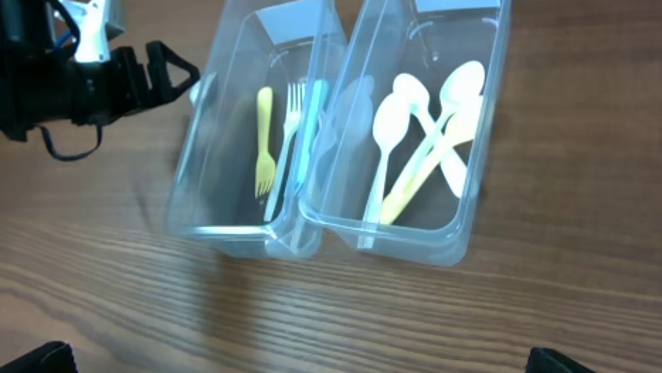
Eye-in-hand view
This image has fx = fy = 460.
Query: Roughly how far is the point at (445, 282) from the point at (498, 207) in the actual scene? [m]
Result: 0.083
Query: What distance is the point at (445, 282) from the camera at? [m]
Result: 0.406
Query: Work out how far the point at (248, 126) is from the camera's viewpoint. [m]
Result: 0.569
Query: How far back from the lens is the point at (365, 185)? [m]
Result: 0.469
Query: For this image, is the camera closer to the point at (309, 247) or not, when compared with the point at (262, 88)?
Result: Yes
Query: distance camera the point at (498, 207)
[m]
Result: 0.421
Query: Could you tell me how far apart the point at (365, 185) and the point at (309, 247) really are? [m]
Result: 0.084
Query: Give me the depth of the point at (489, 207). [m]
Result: 0.424
